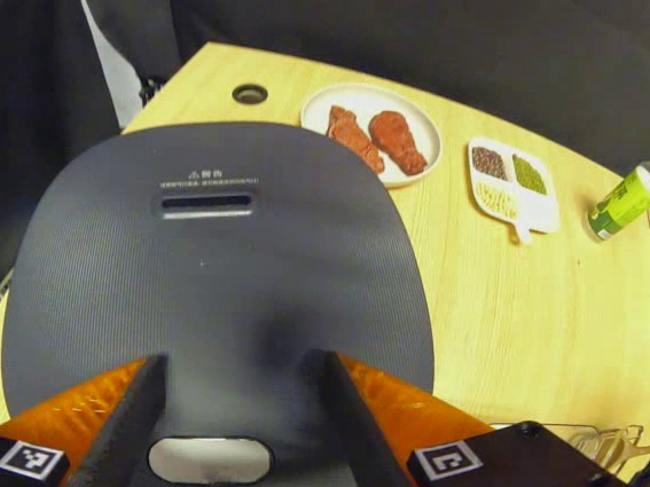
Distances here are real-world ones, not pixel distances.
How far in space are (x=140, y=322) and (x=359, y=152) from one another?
14.37 inches

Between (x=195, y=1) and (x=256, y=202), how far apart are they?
68.0cm

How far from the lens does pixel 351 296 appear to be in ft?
0.581

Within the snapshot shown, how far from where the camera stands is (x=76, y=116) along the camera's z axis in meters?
0.823

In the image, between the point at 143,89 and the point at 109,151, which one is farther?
the point at 143,89

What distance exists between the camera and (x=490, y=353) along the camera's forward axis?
360mm

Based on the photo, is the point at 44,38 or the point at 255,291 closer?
the point at 255,291

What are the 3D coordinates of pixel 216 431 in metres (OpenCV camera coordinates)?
(-0.042, 0.095, 0.136)

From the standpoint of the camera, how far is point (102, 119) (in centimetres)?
97.1

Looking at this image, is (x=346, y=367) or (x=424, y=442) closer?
(x=424, y=442)

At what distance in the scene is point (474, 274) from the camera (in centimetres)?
40.6

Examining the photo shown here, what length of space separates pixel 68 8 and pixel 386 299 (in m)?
0.993

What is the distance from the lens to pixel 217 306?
0.161 m

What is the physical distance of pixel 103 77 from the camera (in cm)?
86.2

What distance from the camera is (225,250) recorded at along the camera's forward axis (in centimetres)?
17.3

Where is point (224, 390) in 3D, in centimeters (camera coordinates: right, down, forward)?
(-4.1, 7.5, 14.6)

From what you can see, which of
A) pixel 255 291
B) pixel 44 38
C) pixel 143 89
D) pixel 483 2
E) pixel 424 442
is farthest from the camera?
pixel 143 89

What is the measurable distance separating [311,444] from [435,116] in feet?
1.806

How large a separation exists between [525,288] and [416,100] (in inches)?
14.74

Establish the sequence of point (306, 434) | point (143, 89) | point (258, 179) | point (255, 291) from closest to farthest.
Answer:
point (306, 434) → point (255, 291) → point (258, 179) → point (143, 89)

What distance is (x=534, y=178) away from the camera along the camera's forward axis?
1.638ft

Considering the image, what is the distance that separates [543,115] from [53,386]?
748mm

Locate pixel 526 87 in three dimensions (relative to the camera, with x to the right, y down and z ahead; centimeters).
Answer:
(36.6, -28.1, 50.6)
